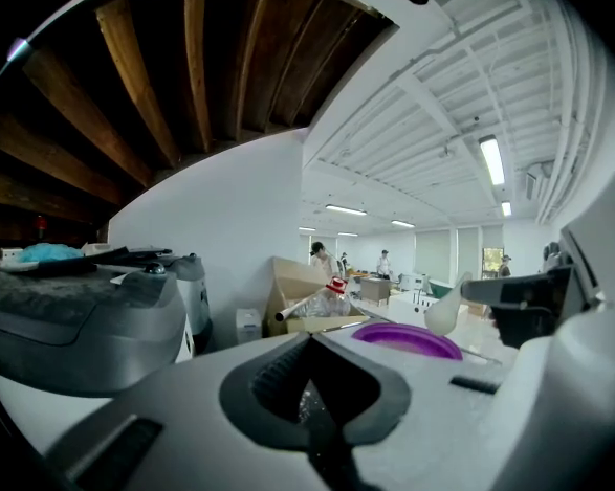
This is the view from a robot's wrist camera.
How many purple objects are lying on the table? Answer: Just one
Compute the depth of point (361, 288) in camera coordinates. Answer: 4.53 meters.
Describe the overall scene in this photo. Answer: A wide-angle view shows a bright workspace with white walls, a white ceiling with exposed pipes and beams, and long light fixtures. Dark gripper jaws reach over a pale surface in front, near an open cardboard box and a purple item. A few people are in the background, and wooden beams show overhead at the left.
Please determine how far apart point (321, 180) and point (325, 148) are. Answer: It comes to 1.20 meters.
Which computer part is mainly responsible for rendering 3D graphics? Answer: The graphics card (GPU)
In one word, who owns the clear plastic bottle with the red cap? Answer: Unknown
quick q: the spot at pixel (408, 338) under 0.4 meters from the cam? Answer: Yes
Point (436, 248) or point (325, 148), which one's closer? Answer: Pretty sure it's point (325, 148).
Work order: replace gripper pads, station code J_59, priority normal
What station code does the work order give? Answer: J_59
